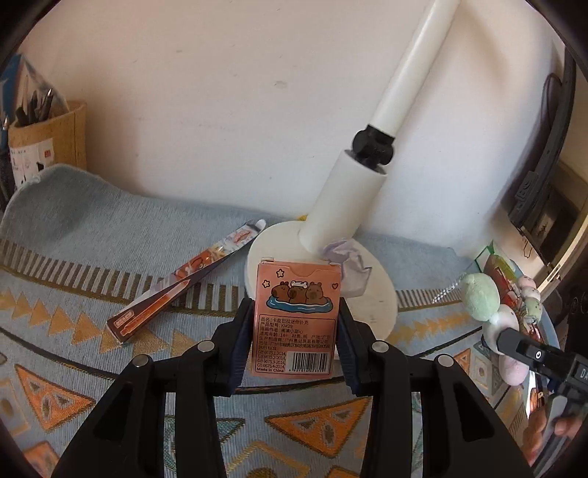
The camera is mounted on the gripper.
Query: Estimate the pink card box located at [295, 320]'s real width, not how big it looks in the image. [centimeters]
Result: 4 centimeters.
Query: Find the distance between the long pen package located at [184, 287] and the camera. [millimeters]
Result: 161 millimeters.
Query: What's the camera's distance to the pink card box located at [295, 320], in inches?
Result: 4 inches.
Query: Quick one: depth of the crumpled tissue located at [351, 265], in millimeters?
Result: 167 millimeters.
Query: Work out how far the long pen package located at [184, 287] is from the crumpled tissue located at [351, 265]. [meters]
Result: 0.13 meters.
